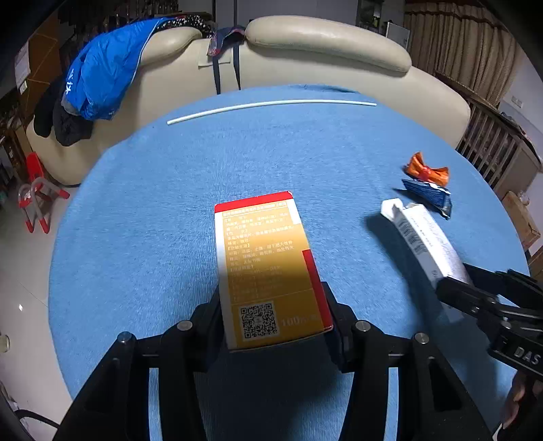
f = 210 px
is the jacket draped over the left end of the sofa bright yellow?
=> no, it's bright blue
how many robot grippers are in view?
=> There are two robot grippers in view.
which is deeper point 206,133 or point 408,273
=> point 206,133
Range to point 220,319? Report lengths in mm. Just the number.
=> 87
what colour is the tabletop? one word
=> Blue
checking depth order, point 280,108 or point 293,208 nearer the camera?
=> point 293,208
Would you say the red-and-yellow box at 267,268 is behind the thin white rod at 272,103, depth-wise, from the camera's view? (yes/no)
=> No.
